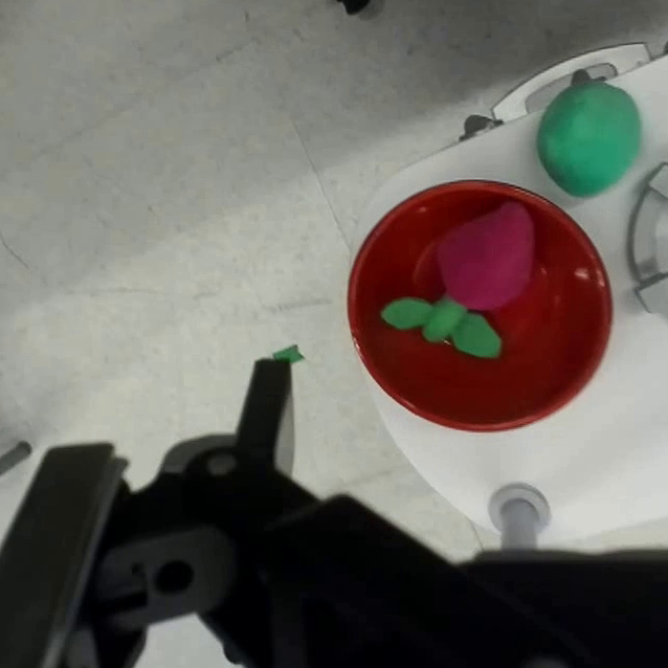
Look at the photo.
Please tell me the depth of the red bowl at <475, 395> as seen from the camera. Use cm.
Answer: 50.5
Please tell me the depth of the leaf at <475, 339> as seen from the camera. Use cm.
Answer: 51.5
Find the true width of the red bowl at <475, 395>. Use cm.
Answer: 15.7
